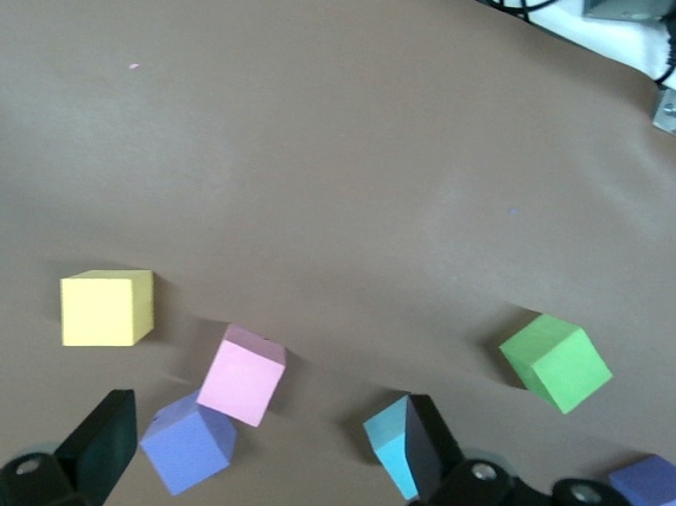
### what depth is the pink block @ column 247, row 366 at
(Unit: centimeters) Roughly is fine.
41 cm

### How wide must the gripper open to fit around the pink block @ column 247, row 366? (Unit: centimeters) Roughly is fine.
6 cm

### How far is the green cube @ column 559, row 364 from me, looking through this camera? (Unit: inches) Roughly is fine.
17 in

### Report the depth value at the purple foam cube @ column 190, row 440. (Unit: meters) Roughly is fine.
0.41 m

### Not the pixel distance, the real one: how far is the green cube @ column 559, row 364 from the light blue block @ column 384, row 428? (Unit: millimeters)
174 mm

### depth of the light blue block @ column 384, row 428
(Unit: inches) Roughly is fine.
18 in

